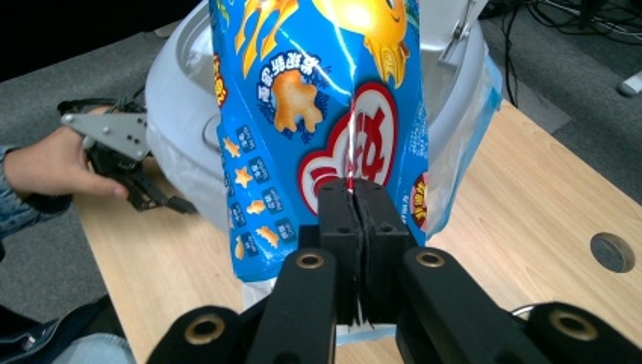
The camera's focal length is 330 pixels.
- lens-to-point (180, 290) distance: 38 centimetres
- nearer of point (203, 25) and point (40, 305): point (203, 25)
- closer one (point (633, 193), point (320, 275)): point (320, 275)
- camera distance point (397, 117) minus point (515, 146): -34 centimetres
